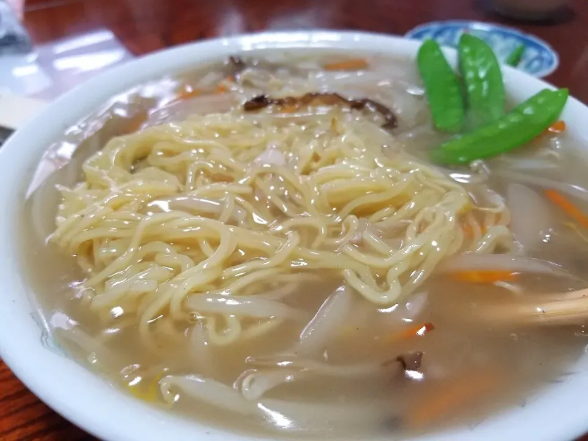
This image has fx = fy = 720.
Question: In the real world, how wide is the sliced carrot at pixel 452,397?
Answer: 7 millimeters.

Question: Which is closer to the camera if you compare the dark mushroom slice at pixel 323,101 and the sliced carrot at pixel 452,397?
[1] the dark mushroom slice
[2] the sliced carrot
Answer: 2

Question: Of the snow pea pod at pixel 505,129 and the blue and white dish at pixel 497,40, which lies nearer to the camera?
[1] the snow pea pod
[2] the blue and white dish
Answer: 1

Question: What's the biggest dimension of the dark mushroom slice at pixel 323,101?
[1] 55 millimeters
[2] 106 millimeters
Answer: 1

